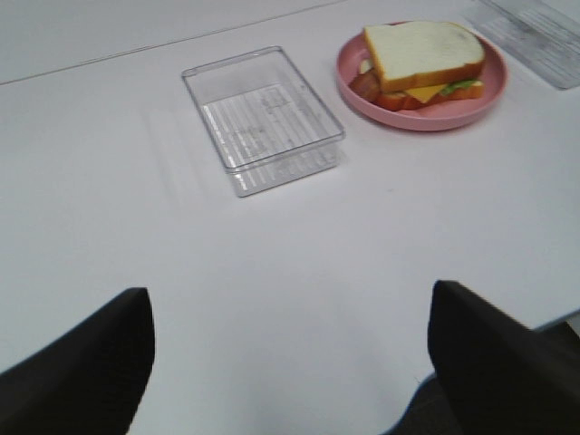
Okay, how far behind pixel (331, 246) does pixel (173, 134) sit? About 11.9 cm.
Give me the depth of pixel (555, 146). About 50.3 cm.
What's the z-distance of pixel (219, 58) from the camera? About 65.1 cm.
What's the distance from my viewpoint to pixel (47, 112)? About 58.7 cm.
From the camera's point of view, how much farther is pixel (171, 111) than pixel (377, 366)? About 22.6 cm.
Using depth, how far is pixel (219, 58) from pixel (555, 146)? About 44.8 cm.
